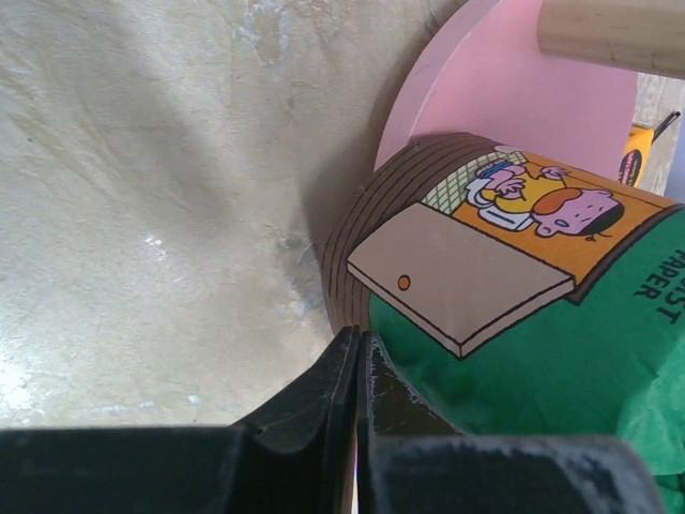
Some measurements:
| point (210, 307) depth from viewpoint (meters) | 0.19 |
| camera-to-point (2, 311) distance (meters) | 0.15 |
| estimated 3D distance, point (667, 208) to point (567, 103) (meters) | 0.12 |
